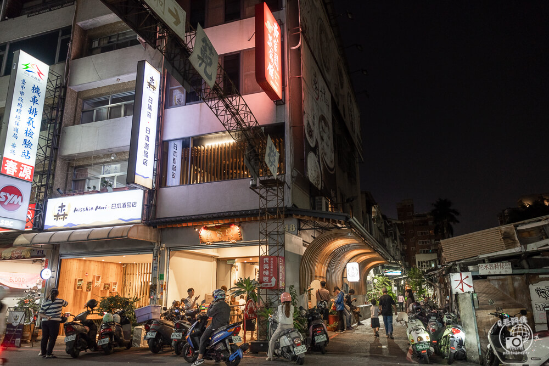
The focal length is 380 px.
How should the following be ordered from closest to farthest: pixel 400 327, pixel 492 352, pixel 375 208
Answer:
pixel 492 352
pixel 400 327
pixel 375 208

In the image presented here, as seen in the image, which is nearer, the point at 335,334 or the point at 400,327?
the point at 335,334

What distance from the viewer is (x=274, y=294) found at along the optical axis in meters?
13.0

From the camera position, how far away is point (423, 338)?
30.0 feet

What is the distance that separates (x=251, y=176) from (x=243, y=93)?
3957mm

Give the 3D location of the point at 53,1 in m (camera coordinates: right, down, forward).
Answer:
(-12.75, -10.48, 22.09)

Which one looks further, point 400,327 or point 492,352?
point 400,327

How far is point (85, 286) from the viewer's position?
712 inches

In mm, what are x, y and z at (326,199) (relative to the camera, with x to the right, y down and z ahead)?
(2356, 748, 17391)

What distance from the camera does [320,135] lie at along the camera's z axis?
17.5m

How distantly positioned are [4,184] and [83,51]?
9232 millimetres

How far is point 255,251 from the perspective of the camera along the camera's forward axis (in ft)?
56.2

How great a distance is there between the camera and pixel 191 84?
12.7 metres

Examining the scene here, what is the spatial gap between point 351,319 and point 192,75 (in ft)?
42.4

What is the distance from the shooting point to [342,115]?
79.1 feet

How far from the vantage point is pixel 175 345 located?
10.5 meters

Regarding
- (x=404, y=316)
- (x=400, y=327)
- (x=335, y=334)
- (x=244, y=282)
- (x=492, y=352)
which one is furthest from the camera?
(x=400, y=327)

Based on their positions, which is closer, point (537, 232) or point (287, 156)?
point (537, 232)

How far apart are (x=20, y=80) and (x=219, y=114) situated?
8811 mm

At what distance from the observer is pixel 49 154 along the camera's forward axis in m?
19.3

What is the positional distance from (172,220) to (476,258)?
1055cm

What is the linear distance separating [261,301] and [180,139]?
7640 mm

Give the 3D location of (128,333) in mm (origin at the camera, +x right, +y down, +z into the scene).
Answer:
(-4582, 4711, 11992)
